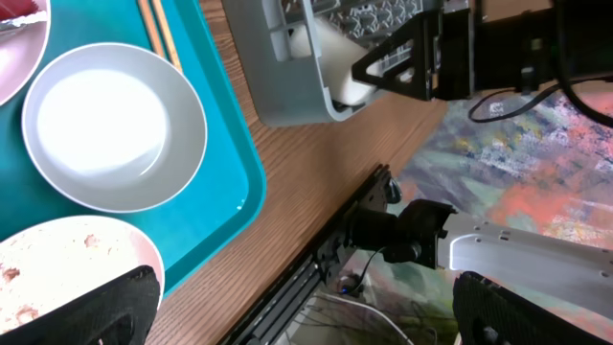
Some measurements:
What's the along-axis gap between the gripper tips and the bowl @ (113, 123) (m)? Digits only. 0.174
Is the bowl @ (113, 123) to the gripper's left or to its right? left
